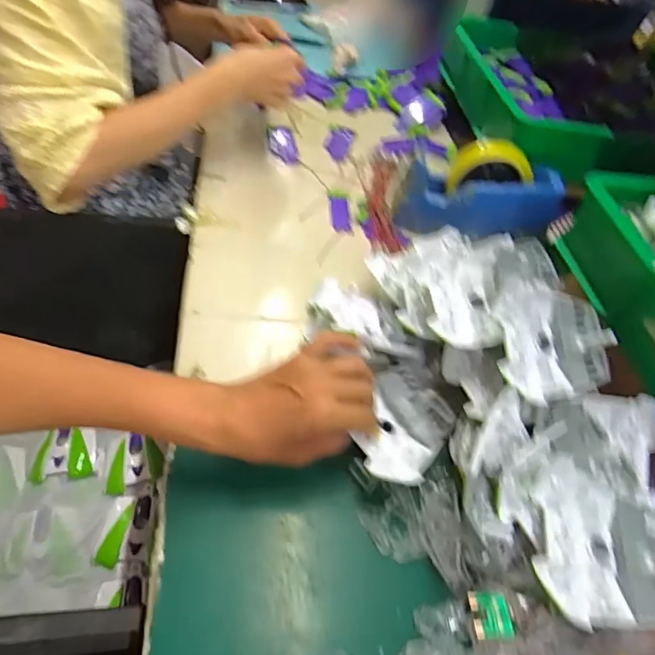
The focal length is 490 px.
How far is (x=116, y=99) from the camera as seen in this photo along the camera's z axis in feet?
1.748

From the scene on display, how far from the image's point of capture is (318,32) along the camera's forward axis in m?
1.052

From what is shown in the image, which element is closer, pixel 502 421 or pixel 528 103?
pixel 502 421

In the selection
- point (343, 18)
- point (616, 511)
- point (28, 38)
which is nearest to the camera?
point (616, 511)

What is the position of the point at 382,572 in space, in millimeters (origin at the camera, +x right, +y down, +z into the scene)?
(42, 189, 380)

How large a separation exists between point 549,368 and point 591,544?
0.140 m

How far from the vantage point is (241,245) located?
0.600 m

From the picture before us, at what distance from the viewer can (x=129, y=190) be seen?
760 mm

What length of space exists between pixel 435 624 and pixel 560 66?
2.757 ft

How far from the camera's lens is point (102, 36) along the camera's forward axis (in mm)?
517

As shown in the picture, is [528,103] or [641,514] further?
[528,103]

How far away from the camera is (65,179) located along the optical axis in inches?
19.59

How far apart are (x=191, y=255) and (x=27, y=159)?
0.591ft

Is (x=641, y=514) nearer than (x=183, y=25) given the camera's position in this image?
Yes

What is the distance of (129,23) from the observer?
0.615m

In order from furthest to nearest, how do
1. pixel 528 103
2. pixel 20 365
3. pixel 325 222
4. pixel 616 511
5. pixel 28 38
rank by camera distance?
1. pixel 528 103
2. pixel 325 222
3. pixel 28 38
4. pixel 616 511
5. pixel 20 365

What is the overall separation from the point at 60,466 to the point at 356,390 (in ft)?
1.767

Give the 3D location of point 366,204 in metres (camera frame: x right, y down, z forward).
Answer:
(0.052, -0.167, 0.664)

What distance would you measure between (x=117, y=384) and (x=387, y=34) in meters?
0.936

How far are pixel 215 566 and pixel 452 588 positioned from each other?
0.177 m

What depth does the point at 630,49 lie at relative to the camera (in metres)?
0.904

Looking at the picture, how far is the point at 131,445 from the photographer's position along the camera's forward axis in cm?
71.8

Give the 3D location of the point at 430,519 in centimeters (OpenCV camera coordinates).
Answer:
(8.3, 15.4, 39.5)
